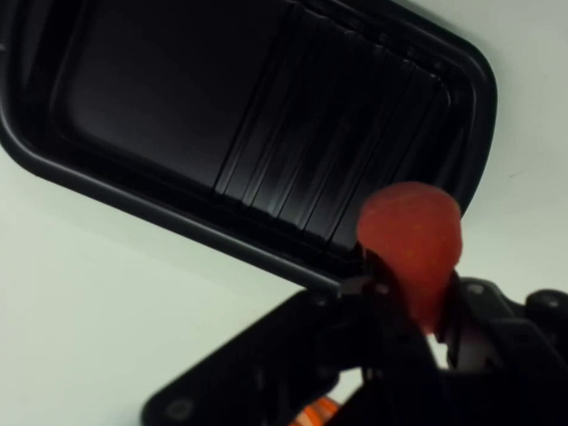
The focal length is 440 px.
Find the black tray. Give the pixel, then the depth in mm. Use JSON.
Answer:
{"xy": [159, 76], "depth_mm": 251}

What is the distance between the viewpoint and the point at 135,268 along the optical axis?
27.9 cm

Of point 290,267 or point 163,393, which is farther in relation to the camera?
point 290,267

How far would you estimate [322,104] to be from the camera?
0.251m

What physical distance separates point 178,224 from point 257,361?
0.156 meters

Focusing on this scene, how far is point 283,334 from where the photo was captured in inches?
4.18

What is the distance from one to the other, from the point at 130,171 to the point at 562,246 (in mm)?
265

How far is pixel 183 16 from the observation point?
243mm

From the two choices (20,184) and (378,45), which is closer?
(378,45)

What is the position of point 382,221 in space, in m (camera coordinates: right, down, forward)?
(0.034, 0.003, 0.149)

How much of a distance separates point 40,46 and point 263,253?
154mm

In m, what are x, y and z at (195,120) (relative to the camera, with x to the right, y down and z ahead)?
(-0.050, -0.052, 0.256)

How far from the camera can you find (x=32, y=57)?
232mm

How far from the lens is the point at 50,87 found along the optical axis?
251mm

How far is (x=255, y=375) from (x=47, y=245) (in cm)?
22.8

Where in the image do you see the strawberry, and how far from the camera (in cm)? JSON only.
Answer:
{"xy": [412, 229], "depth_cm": 14.3}

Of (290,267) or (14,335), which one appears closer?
(290,267)

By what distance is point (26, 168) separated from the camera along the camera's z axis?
0.237m

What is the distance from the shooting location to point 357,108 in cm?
25.0
